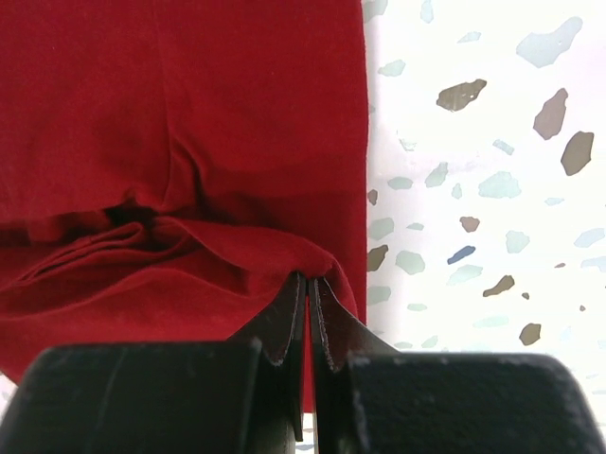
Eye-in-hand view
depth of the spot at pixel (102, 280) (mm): 187
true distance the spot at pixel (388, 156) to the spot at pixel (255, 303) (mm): 91
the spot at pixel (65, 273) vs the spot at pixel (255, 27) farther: spot at pixel (65, 273)
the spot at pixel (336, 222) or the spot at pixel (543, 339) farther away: spot at pixel (543, 339)
